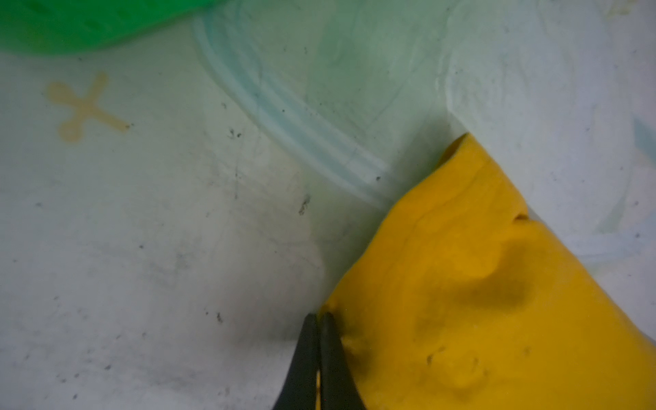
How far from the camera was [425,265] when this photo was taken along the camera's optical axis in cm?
9.7

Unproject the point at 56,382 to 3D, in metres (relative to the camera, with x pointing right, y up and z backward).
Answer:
(-0.090, -0.059, -0.079)

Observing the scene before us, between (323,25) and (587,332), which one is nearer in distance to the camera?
(323,25)

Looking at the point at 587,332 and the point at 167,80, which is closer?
the point at 167,80

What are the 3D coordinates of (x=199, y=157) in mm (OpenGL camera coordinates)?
(-44, 14, -84)

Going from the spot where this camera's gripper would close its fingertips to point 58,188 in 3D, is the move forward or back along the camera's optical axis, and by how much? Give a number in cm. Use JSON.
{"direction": "back", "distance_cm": 1.9}

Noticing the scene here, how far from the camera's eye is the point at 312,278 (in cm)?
9.6

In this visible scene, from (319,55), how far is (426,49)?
0.161 feet

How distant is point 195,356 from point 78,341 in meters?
0.038

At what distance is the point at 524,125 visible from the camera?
4.57 inches

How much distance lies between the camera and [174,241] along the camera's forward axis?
0.084 metres

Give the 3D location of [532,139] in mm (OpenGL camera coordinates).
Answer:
(109, 27, -118)

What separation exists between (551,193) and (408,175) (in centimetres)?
8.7

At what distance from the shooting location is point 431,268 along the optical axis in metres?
0.098

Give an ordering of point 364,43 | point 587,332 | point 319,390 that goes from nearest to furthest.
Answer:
1. point 319,390
2. point 364,43
3. point 587,332

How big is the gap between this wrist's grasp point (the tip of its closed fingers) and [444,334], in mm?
55

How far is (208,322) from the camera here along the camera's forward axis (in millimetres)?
88

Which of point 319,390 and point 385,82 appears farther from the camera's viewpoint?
point 385,82

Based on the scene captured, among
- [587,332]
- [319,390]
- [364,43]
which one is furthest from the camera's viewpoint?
[587,332]

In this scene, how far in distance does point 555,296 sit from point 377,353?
0.302ft

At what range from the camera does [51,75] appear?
0.238 ft

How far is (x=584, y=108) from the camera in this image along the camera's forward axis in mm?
124

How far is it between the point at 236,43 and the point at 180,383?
0.121m

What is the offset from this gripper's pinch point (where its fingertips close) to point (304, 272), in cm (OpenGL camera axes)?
(-0.6, 2.2, -0.1)

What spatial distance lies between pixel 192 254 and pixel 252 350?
4.3 cm

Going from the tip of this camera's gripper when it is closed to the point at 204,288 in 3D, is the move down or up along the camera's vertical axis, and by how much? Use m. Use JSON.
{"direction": "up", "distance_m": 0.019}

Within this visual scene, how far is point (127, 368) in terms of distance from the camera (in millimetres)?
83
